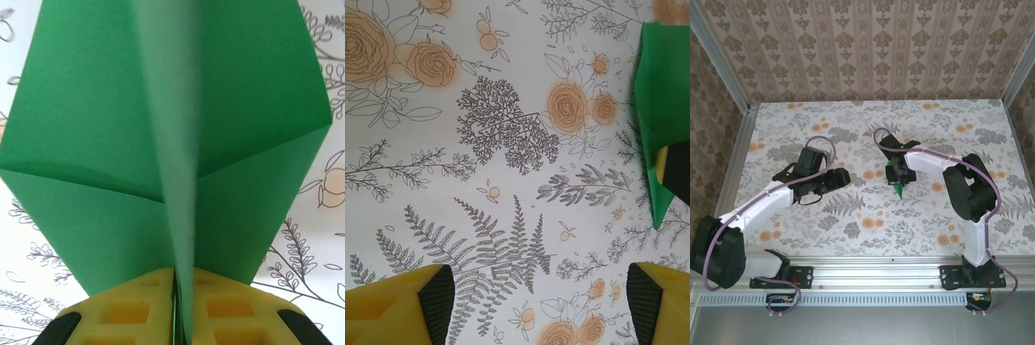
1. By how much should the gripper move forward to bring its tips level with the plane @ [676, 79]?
Something like 8.3 in.
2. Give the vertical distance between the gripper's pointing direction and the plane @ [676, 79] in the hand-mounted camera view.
Nudge it 1.4 in up.
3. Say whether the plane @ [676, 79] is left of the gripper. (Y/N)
N.
